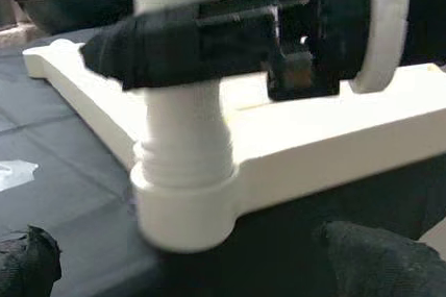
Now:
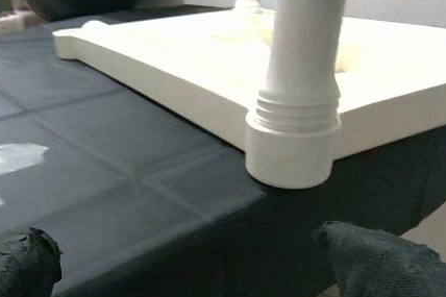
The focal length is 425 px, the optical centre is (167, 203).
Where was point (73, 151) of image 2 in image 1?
[64, 169]
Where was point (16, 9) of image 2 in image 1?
[18, 22]
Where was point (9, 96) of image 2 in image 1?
[5, 111]
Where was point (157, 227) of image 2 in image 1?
[144, 249]
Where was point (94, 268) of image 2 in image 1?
[76, 294]
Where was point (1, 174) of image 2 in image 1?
out of view
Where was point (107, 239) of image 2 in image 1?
[92, 262]
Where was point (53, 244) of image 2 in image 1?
on the gripper
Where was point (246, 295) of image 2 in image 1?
out of view
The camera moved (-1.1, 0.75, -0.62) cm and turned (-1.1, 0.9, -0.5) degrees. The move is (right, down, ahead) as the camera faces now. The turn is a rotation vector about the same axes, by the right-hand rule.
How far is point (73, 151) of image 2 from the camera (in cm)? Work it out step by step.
In image 1: (64, 169)
Lens distortion: small
Without the rotation = (64, 169) rotated by (1.1, -0.9, 0.5) degrees = (57, 160)
Parallax in x = 57 - 73 = -16 px
Pixels from centre = 57 - 167 = -110 px
Depth = (focal length * move right - pixels from centre * move ahead) / parallax = (425 * (-1.1) - (-110) * (-0.62)) / (-16) = (-467.5 - 68.2) / (-16) = -535.7 / (-16) = 33.5 cm
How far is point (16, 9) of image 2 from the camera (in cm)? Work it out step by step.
In image 1: (18, 22)
Lens distortion: small
Without the rotation = (18, 22) rotated by (1.1, -0.9, 0.5) degrees = (11, 10)
Parallax in x = 11 - 16 = -5 px, too small to triangulate
Depth by eye: about 130.2 cm
